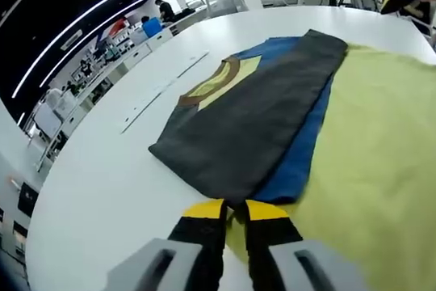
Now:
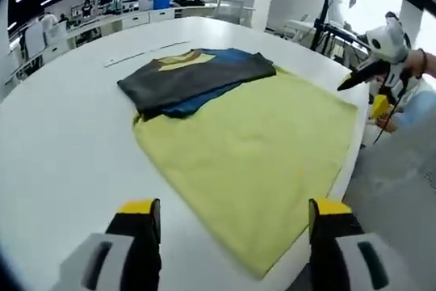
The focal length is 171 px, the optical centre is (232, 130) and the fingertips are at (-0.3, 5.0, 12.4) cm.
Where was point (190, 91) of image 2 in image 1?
[278, 137]
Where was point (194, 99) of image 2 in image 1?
[293, 152]
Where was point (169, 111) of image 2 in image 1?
[273, 199]
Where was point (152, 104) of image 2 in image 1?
[231, 186]
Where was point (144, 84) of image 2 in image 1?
[194, 141]
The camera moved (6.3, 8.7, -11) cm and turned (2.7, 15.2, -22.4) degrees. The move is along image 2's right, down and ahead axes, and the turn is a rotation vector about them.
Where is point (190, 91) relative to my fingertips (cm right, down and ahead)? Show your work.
Match in image 1: (278, 137)
Lens distortion: small
Without the rotation = (278, 137) rotated by (-2.7, -15.2, 22.4) degrees = (225, 153)
Disparity in y = 153 - 91 = 62 px
Pixels from centre = 153 - 130 = 23 px
Depth = (focal length · move down - pixels from centre · move ahead) / disparity = (171 · 8.7 - 23 · (-11)) / 62 = (1487.7 - (-253)) / 62 = 1740.7 / 62 = 28.1 cm
Right of the camera ≈ -7.3 cm
Down from the camera ≈ -6.6 cm
From the fingertips = (right, down, depth) - fingertips = (-7.3, -6.6, 28.1) - (-0.3, 5.0, 12.4) = (-7.0, -11.6, 15.7) cm
If I closed now, would that point be between the fingertips? no
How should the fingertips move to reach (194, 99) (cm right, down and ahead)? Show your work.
Match in image 1: (293, 152)
Lens distortion: small
Without the rotation = (293, 152) rotated by (-2.7, -15.2, 22.4) degrees = (233, 171)
Disparity in y = 171 - 99 = 72 px
Pixels from centre = 171 - 130 = 41 px
Depth = (focal length · move down - pixels from centre · move ahead) / disparity = (171 · 8.7 - 41 · (-11)) / 72 = (1487.7 - (-451)) / 72 = 1938.7 / 72 = 26.9 cm
Right of the camera ≈ -6.2 cm
Down from the camera ≈ -4.9 cm
From the fingertips = (right, down, depth) - fingertips = (-6.2, -4.9, 26.9) - (-0.3, 5.0, 12.4) = (-5.9, -9.9, 14.5) cm
If I closed now, would that point be between the fingertips? no
